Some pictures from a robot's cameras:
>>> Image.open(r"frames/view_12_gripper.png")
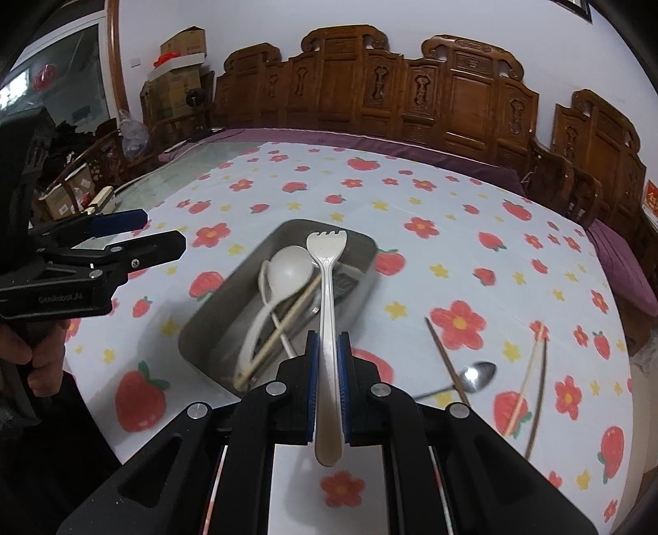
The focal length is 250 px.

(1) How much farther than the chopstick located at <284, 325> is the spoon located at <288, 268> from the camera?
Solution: 1.8 inches
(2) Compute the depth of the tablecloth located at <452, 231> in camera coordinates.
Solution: 14.6 inches
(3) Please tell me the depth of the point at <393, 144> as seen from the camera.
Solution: 40.8 inches
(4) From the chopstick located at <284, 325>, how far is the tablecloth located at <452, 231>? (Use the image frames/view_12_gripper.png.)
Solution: 12.0 inches
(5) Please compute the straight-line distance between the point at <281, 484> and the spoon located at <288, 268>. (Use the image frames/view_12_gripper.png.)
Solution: 8.8 inches
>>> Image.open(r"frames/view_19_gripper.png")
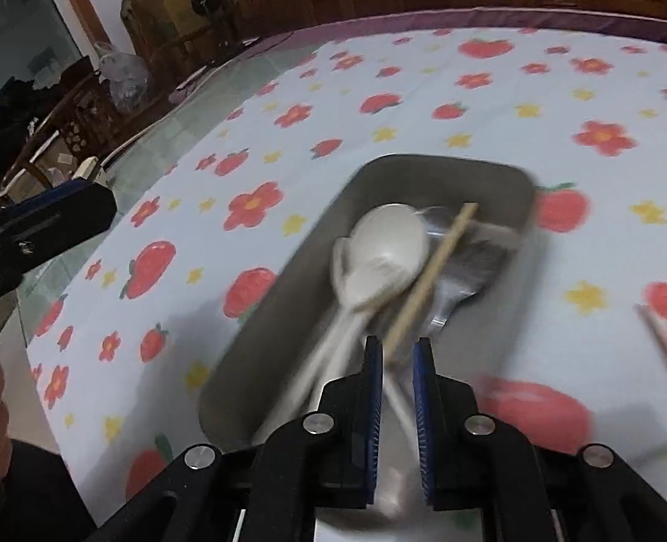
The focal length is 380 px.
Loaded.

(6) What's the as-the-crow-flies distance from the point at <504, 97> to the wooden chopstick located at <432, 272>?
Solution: 10.1 inches
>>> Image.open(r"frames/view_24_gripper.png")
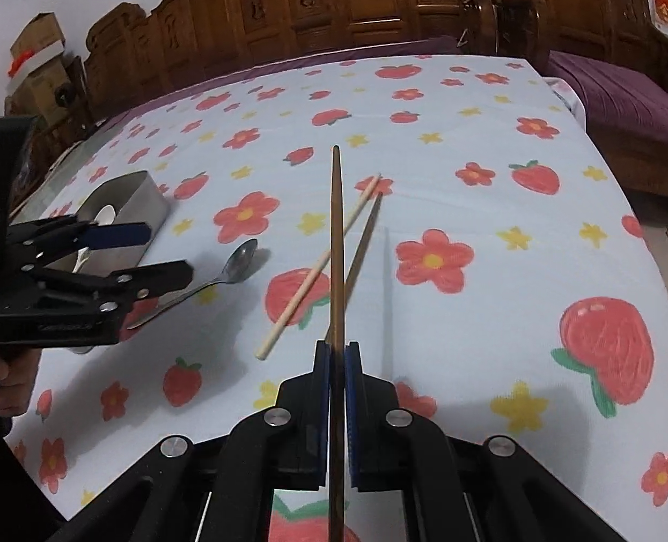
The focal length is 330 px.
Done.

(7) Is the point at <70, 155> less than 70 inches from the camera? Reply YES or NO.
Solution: YES
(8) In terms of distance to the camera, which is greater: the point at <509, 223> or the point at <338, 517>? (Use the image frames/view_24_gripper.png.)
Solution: the point at <509, 223>
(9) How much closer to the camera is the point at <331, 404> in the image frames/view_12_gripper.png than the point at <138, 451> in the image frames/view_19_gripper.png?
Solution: 5.7 inches
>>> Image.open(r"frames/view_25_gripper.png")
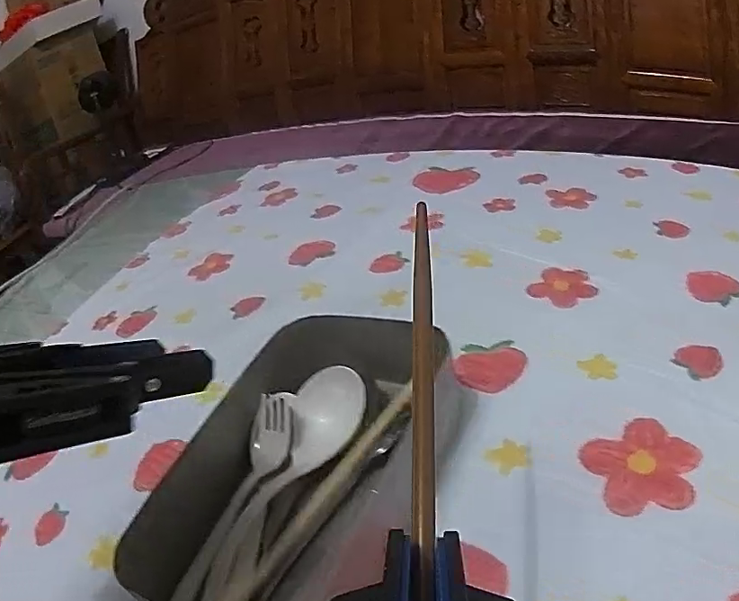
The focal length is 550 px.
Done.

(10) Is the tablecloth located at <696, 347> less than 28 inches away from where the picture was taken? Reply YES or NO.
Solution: YES
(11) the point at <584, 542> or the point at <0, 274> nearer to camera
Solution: the point at <584, 542>
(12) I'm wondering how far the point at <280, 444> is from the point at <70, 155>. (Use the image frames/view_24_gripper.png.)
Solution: 49.6 inches
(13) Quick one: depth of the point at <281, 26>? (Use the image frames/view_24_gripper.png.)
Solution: 41.4 inches
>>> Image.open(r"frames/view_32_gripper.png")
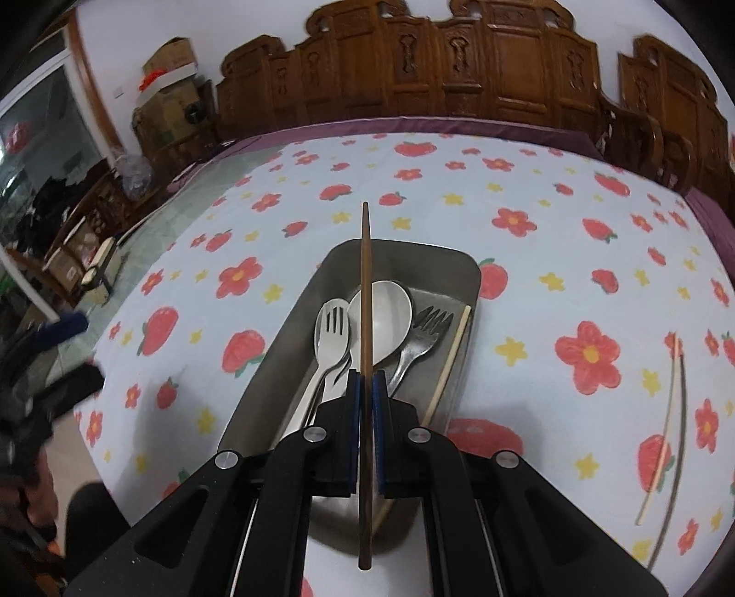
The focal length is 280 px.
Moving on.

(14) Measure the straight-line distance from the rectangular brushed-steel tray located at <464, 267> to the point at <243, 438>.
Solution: 7.7 inches
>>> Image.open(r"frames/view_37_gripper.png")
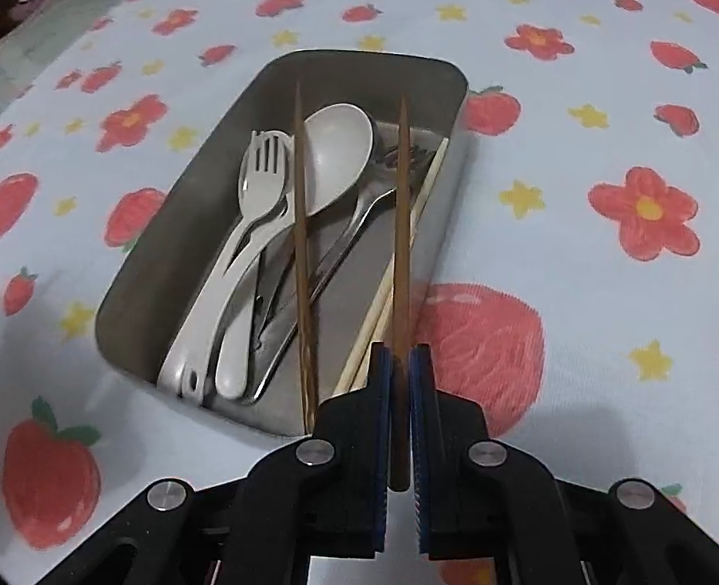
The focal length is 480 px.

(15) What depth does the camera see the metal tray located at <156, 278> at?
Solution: 8.3 inches
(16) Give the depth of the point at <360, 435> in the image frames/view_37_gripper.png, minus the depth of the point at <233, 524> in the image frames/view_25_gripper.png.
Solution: -7.8 inches
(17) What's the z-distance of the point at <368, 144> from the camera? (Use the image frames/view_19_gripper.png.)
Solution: 14.6 inches
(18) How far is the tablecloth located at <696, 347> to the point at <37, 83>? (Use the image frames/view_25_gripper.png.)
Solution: 83.6 inches
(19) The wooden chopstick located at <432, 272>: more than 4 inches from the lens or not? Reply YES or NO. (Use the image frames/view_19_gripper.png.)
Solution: YES
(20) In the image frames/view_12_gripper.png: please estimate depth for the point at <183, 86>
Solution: 49.4 inches
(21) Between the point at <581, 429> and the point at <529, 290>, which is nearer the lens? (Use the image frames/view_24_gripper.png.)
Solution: the point at <581, 429>
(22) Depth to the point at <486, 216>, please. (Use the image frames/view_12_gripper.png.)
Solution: 16.0 inches
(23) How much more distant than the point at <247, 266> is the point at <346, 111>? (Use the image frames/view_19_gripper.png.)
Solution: 4.8 inches
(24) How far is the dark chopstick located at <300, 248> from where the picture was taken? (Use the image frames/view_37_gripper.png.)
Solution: 9.0 inches
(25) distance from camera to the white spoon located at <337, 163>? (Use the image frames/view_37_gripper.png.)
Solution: 9.5 inches
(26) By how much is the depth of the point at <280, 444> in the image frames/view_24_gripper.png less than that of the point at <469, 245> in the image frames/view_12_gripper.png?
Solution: 10.8 inches
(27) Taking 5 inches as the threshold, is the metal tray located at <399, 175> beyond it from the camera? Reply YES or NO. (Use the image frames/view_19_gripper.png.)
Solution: YES
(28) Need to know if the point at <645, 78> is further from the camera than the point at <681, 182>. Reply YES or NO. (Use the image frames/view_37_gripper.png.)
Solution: YES
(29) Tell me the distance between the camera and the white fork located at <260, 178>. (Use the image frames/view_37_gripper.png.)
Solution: 9.9 inches
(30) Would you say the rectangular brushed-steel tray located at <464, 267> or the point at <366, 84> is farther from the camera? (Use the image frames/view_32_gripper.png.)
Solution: the point at <366, 84>
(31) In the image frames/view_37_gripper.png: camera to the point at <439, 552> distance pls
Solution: 2.8 inches
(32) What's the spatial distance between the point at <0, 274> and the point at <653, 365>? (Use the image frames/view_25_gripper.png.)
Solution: 76.6 inches
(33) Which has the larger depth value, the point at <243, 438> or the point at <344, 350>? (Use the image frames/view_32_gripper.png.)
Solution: the point at <344, 350>
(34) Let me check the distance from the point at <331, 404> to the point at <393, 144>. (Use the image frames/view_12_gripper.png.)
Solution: 47.1 inches
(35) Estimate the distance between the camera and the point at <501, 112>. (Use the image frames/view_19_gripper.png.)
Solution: 12.9 inches
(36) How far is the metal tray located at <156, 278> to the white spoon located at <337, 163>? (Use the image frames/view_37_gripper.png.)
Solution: 4.3 inches
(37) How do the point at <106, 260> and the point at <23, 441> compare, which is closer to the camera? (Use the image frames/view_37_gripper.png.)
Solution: the point at <23, 441>
